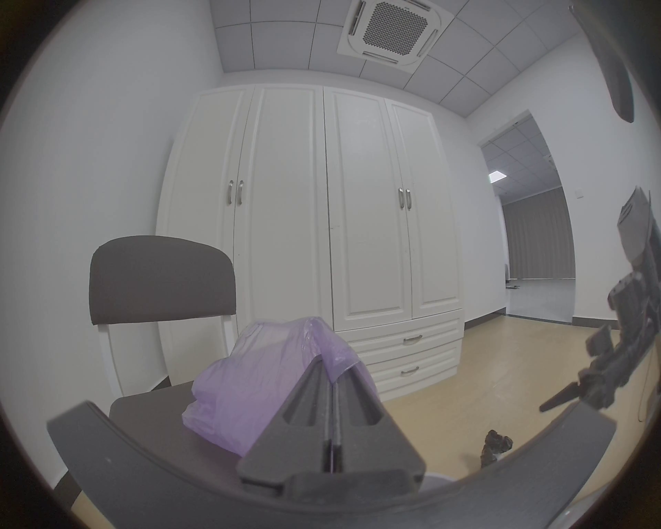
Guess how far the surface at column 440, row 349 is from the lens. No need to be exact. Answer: Roughly 33 inches.
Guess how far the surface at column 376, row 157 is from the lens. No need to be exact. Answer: Roughly 32 inches.
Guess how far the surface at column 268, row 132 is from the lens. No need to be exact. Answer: Roughly 28 inches.
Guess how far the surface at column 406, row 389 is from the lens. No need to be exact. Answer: Roughly 32 inches.
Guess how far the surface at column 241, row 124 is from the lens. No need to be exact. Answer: Roughly 27 inches.
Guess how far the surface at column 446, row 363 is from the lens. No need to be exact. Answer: Roughly 34 inches.
